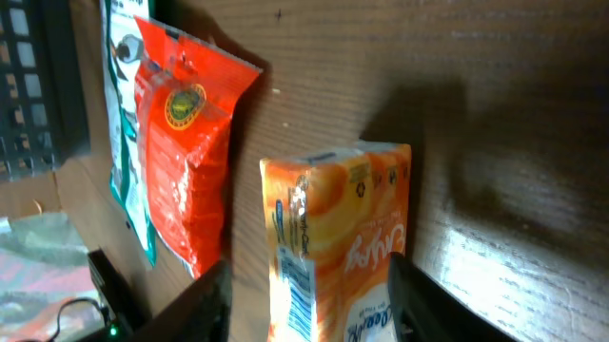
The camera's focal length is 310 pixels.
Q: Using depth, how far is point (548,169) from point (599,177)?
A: The distance is about 0.010 m.
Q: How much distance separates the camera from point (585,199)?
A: Its depth is about 0.082 m.
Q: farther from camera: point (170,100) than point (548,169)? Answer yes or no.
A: Yes
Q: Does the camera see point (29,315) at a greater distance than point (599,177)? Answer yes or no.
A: Yes
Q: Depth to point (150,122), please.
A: About 0.188 m.
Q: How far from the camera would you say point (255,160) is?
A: About 0.179 m.
